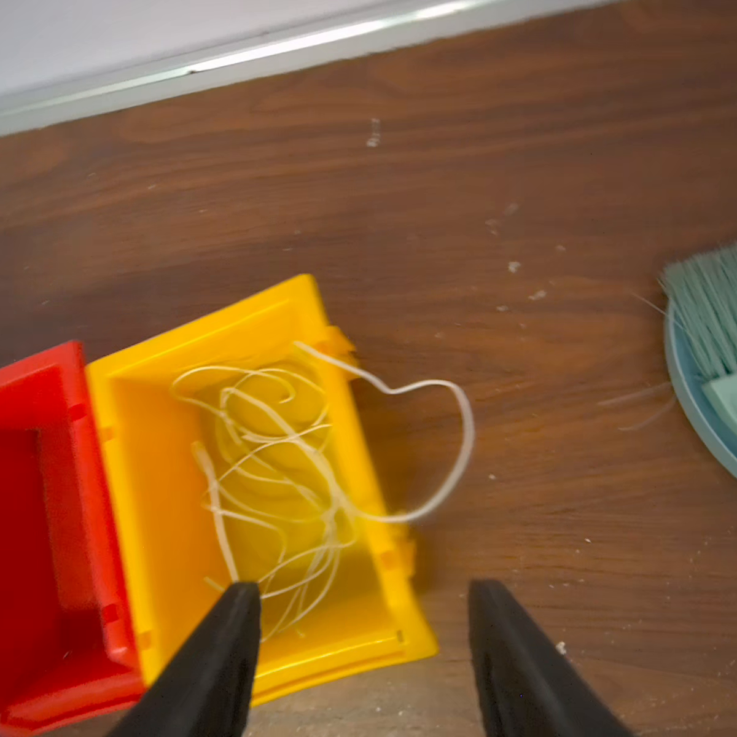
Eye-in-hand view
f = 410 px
Judging by the wrist camera, the tool tip reaches alignment with the yellow bin at 366,631 by moving down.
The lateral offset of the yellow bin at 366,631 from the gripper fingertips is 0.3 inches right.
The remaining forward travel before the fingers are even with the yellow bin at 366,631 is 2.5 inches.
